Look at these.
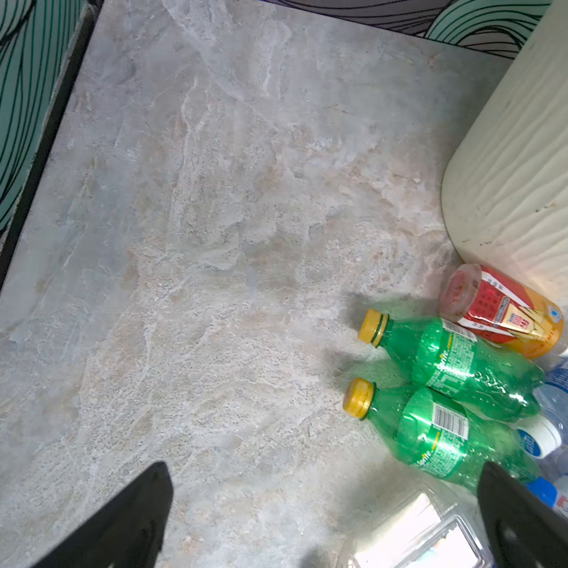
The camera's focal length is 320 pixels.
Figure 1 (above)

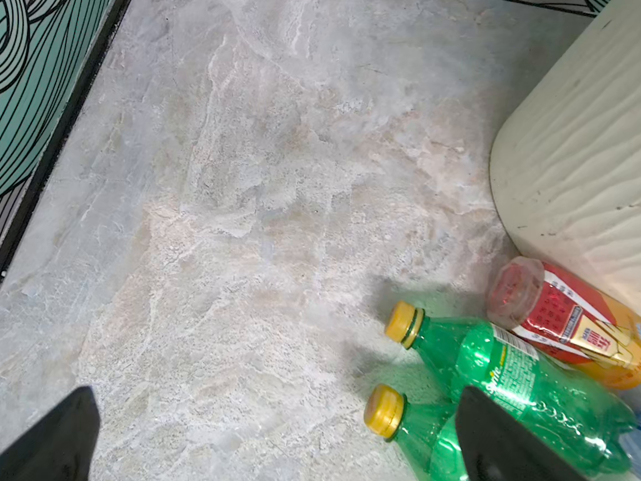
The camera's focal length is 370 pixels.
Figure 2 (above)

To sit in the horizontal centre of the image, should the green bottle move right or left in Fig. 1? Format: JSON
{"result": "left"}
